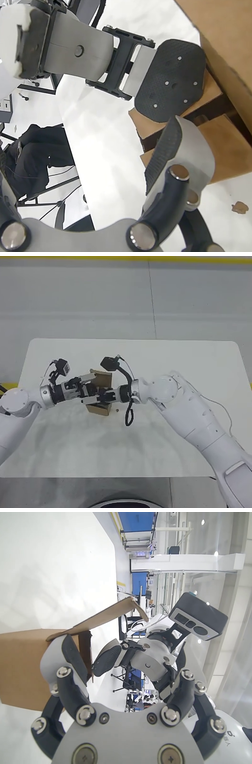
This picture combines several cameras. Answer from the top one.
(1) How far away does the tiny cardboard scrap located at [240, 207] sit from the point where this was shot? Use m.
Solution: around 0.19m
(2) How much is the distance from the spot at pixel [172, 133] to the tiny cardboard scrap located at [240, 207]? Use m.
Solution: around 0.15m
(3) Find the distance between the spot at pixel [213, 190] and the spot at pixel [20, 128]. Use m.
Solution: around 2.45m
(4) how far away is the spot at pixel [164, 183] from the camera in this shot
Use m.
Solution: around 0.07m
